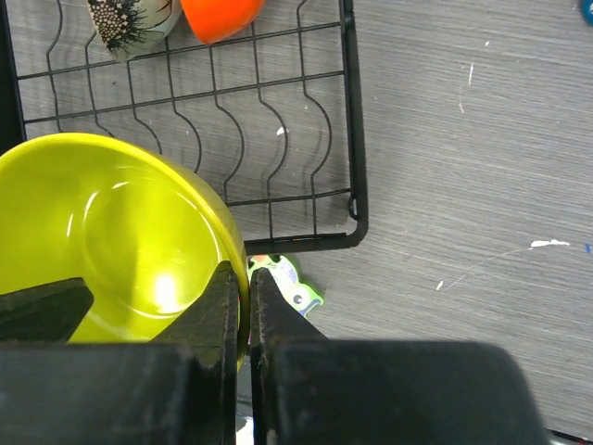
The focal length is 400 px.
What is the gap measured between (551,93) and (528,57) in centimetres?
3.3

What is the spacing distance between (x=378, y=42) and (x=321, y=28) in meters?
0.046

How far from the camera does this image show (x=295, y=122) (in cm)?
33.7

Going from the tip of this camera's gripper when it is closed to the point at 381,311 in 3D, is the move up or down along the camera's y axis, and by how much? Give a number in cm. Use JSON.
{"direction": "down", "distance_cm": 5.6}

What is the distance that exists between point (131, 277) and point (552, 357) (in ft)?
1.139

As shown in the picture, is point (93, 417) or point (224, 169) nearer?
point (93, 417)

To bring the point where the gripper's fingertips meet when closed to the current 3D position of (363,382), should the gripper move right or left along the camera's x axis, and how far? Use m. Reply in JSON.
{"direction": "right", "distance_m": 0.024}

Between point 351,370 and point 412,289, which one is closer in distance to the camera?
point 351,370

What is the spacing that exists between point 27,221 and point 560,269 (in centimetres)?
37.5

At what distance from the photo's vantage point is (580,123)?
33.0 cm

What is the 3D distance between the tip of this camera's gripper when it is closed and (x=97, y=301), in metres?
0.078

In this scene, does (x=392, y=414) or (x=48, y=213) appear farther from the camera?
(x=48, y=213)

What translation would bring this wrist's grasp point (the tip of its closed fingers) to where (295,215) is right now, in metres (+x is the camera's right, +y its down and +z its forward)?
(0.017, -0.026, 0.195)

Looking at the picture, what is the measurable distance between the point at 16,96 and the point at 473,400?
39.3 cm

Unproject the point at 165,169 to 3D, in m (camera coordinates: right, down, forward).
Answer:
(-0.040, -0.016, 0.118)

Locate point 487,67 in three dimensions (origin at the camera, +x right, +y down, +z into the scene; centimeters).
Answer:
(14.7, -12.1, 32.8)

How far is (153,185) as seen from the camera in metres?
0.160

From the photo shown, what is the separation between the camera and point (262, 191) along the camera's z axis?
0.342 meters

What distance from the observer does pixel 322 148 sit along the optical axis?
33.8 centimetres

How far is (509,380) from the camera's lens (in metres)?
0.034

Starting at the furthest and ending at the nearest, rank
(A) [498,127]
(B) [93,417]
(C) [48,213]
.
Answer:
1. (A) [498,127]
2. (C) [48,213]
3. (B) [93,417]

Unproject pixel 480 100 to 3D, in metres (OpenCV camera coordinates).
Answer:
(0.143, -0.096, 0.331)

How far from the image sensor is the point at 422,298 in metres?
0.350

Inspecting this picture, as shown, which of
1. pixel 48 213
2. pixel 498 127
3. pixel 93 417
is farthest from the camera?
pixel 498 127

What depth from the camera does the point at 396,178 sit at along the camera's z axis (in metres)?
0.340

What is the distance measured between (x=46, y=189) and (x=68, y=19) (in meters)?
0.270

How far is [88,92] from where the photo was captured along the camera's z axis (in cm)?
33.9
